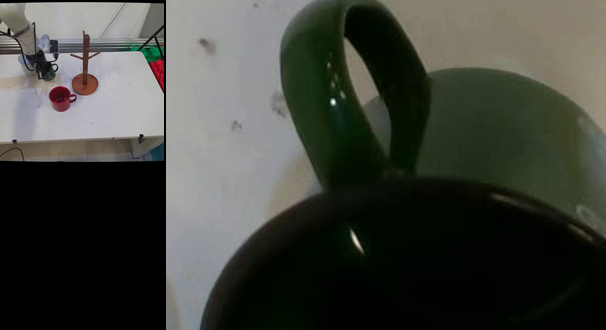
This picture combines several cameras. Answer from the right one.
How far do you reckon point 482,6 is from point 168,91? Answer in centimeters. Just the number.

10.0

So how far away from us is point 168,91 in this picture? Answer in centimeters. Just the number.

29.2

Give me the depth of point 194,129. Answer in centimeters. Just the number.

29.3

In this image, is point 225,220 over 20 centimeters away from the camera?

Yes.

